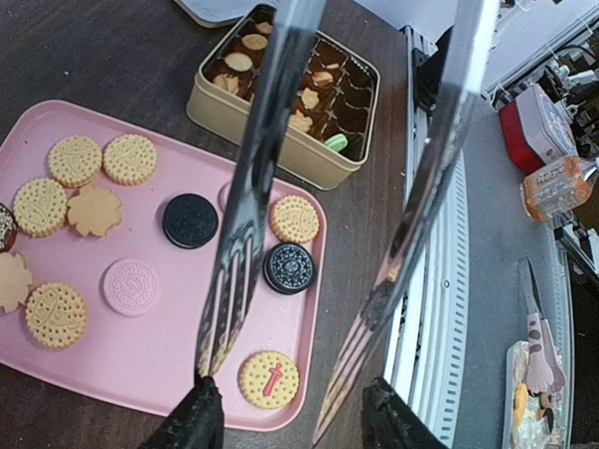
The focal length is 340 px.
Question: How far away is the black disc at <189, 221> from the hand's fingertips? Answer in a sentence.
Answer: The gap between the jaw tips and the black disc at <189, 221> is about 196 mm.

Question: The pink tray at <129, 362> within 86 mm of the fingers' ends? True or false?
Answer: false

Question: From the wrist camera view, how far is the pink disc at <129, 287> from the fingertips? Answer in a sentence.
Answer: The pink disc at <129, 287> sits 181 mm from the gripper's fingertips.

